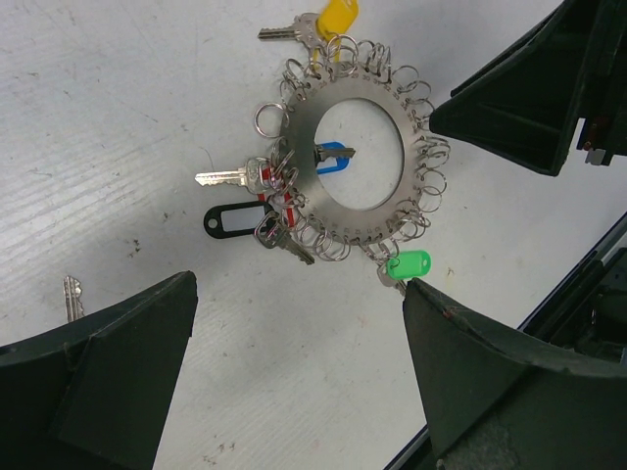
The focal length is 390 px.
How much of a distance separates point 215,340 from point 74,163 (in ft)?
0.45

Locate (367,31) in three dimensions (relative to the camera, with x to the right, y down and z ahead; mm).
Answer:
(45, -164, 302)

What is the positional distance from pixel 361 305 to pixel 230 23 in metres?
0.22

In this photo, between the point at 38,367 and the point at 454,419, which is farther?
the point at 454,419

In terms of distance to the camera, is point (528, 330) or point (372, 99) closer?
point (372, 99)

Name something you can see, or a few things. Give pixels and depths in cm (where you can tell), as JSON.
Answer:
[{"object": "green-tagged key", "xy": [409, 264], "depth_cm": 32.5}, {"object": "bare silver key", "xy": [225, 177], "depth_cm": 25.5}, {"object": "keyring", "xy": [355, 213]}, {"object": "black tag", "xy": [235, 220], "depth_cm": 26.0}, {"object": "loose silver key", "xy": [72, 297], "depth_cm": 21.9}]

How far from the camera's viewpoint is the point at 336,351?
0.987 feet

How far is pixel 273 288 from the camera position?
0.28m

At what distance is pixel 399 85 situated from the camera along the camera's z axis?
316mm

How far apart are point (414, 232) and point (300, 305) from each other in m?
0.12

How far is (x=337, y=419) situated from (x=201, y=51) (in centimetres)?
28.5

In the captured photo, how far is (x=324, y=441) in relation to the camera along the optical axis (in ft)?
0.98

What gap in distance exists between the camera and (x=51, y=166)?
0.21m

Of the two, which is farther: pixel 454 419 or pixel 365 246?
pixel 365 246

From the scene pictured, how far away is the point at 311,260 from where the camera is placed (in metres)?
0.28

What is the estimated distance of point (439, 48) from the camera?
1.102ft

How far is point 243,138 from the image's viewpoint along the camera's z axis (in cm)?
26.1

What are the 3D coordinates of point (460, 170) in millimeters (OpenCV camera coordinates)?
(137, -63, 352)
